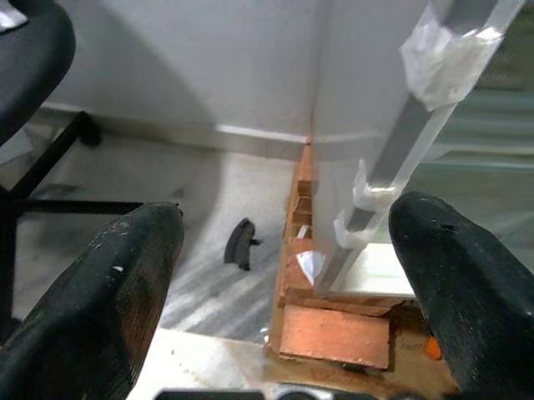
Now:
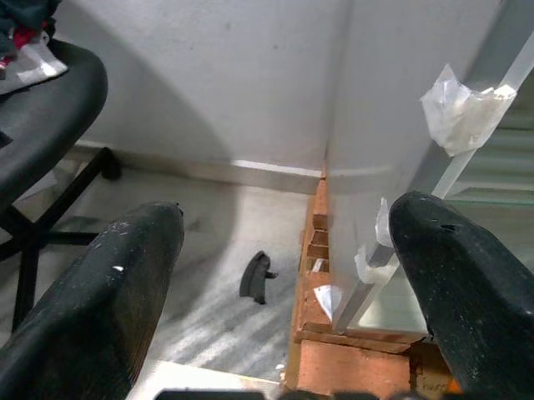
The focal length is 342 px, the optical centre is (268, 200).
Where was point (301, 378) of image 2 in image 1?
[284, 341]
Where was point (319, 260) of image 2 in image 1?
[304, 227]
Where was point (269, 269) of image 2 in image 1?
[254, 236]
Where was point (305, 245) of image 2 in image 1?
[290, 212]
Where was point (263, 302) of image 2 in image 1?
[247, 268]
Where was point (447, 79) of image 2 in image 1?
[427, 22]
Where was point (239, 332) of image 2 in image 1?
[224, 297]
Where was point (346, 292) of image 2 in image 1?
[327, 257]
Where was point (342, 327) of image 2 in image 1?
[323, 291]
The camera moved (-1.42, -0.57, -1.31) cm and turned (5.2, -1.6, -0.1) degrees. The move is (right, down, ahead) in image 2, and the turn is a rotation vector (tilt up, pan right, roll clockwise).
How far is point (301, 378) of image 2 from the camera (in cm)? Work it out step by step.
Same point in image 1: (284, 341)
Lens distortion: small
With the camera's turn undone = (284, 341) rotated by (-5.2, 1.6, 0.1) degrees = (294, 379)
Parallax in x = 294 - 301 = -7 px, too small to triangulate
Depth ≈ 63.5 cm
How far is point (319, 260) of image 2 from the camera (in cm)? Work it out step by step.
Same point in image 1: (304, 227)
Lens distortion: small
With the camera's turn undone = (304, 227) rotated by (-5.2, 1.6, 0.1) degrees = (314, 259)
Parallax in x = 314 - 319 = -5 px, too small to triangulate
Depth ≈ 78.6 cm
